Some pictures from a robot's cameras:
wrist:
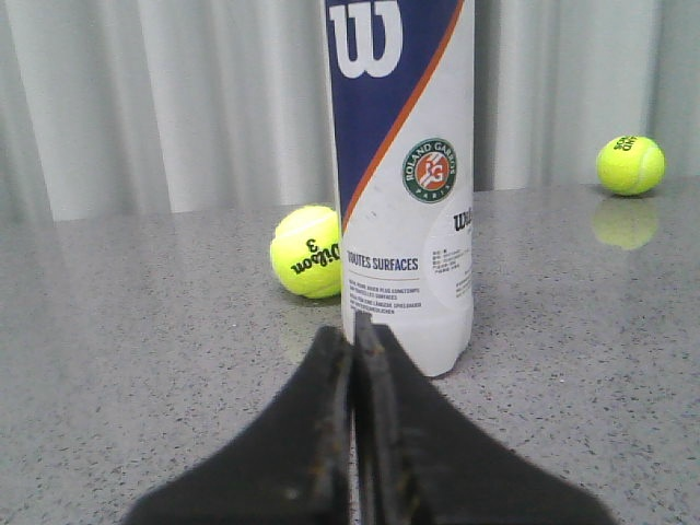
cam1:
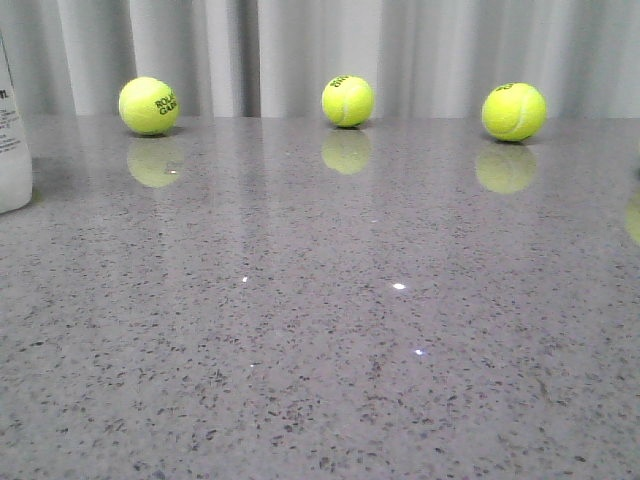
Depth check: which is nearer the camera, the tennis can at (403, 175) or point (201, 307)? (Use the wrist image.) tennis can at (403, 175)
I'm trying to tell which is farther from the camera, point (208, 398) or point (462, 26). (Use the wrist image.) point (208, 398)
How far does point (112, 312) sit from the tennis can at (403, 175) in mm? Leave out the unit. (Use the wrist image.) 268
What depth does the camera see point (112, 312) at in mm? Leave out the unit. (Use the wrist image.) 403
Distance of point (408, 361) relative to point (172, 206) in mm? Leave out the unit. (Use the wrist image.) 628
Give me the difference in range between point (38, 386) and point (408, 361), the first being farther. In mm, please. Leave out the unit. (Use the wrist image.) 215
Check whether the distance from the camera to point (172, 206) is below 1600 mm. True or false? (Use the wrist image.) True.
